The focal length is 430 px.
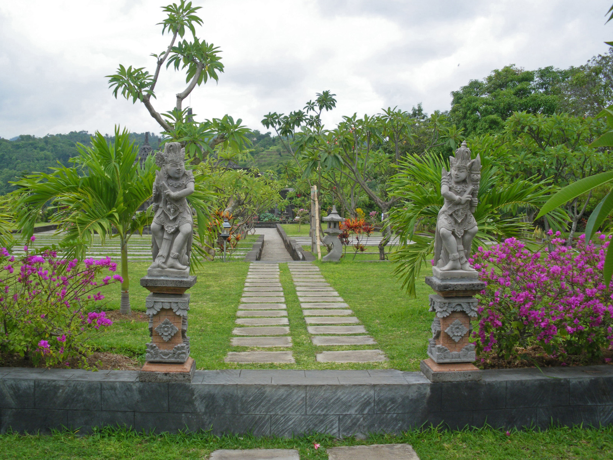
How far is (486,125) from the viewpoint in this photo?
1823 cm

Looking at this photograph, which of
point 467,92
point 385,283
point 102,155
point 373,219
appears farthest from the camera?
point 373,219

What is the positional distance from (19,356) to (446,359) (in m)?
3.32

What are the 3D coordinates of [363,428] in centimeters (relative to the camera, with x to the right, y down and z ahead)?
(40, 139, 303)

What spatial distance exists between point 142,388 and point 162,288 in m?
0.70

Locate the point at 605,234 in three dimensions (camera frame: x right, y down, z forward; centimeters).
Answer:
(243, 4, 352)

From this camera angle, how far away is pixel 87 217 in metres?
4.89

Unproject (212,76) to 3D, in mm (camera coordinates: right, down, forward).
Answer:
(-1703, -2768, 7793)

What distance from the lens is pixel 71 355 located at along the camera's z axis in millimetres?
3357

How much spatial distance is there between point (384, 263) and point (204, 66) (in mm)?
6320

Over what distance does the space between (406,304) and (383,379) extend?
318 cm

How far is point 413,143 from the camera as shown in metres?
10.9

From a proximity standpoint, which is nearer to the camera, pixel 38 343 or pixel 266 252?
pixel 38 343

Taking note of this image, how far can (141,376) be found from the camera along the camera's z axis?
3.01 meters

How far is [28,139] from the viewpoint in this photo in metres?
33.5

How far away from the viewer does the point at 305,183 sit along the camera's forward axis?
19984mm

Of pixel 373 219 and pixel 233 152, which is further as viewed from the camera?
pixel 373 219

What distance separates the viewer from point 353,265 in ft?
34.9

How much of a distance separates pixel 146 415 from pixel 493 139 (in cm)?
650

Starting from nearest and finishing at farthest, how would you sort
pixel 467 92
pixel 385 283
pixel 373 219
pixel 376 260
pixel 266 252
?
pixel 385 283 → pixel 376 260 → pixel 266 252 → pixel 467 92 → pixel 373 219

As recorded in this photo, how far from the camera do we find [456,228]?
10.6 feet

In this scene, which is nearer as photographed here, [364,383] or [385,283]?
[364,383]

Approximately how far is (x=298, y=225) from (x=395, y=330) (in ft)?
83.9
